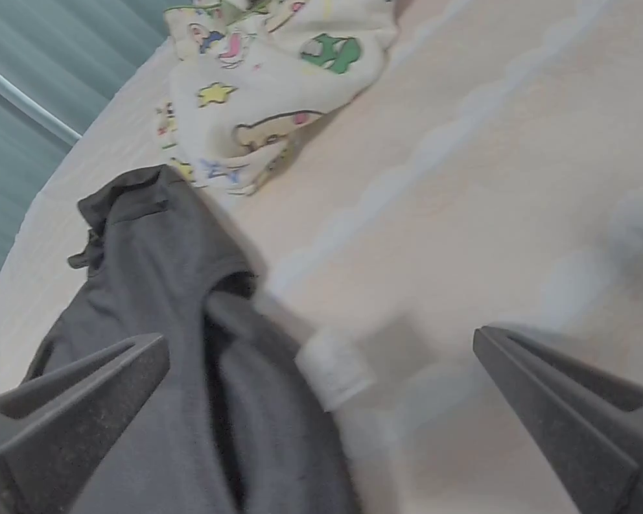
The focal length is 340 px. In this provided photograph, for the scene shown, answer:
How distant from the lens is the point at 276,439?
121mm

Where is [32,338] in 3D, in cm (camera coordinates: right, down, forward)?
(-38.5, 13.4, 37.4)

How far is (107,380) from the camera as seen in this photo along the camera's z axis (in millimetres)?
69

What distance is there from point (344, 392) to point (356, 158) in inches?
4.13

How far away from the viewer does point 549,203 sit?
101 millimetres

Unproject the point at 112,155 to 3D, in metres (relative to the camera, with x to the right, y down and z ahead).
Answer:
(-0.364, -0.159, 0.502)

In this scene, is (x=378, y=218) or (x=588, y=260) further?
(x=378, y=218)

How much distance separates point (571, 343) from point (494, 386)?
25mm

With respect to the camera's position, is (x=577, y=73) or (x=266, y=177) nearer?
(x=577, y=73)

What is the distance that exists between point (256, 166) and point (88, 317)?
22.2 cm

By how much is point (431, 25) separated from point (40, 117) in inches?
68.82

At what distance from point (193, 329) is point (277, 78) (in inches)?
5.42

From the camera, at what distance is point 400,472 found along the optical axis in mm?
102

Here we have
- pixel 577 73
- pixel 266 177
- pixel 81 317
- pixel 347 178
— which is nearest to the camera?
pixel 577 73

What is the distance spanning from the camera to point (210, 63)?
0.632 feet

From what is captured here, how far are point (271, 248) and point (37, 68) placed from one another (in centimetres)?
165.4

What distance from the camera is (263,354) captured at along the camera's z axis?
0.135 meters

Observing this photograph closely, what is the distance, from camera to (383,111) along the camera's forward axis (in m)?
0.161

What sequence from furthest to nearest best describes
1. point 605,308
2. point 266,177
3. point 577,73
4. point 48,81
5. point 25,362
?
1. point 48,81
2. point 25,362
3. point 266,177
4. point 577,73
5. point 605,308

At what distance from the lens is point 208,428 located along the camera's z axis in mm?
135

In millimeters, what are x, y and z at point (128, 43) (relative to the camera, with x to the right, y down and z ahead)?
(-831, -860, 1095)

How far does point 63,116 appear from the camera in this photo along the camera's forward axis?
1220mm

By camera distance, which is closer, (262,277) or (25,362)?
(262,277)
